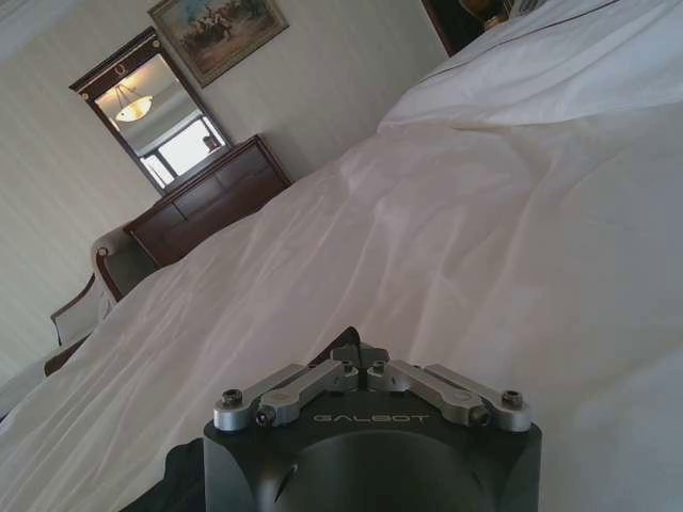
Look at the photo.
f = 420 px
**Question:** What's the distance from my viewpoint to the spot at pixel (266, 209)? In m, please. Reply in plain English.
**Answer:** That's 1.34m.

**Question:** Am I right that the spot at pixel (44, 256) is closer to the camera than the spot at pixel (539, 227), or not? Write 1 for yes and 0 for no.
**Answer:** 0

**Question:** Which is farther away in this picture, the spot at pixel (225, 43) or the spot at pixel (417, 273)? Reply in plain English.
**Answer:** I'd go with the spot at pixel (225, 43).

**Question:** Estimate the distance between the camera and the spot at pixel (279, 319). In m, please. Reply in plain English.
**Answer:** Its depth is about 0.48m.

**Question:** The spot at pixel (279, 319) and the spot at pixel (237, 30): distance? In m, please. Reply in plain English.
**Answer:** roughly 3.18m

